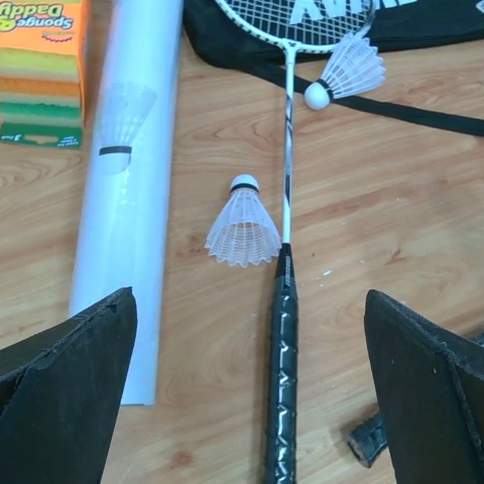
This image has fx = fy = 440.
Prompt: Tell me how much farther the gripper must advance to line up with the long white tube at (x=119, y=261). I need it in m.
Response: 0.104m

Prompt: How far forward is the feathery white shuttlecock at (x=244, y=241), measured from the fingertips along where the gripper points (m)?
Response: 0.148m

Prompt: you're the gripper. is the racket handle at (x=279, y=459) less than 0.15m from your fingertips? Yes or no?
Response: No

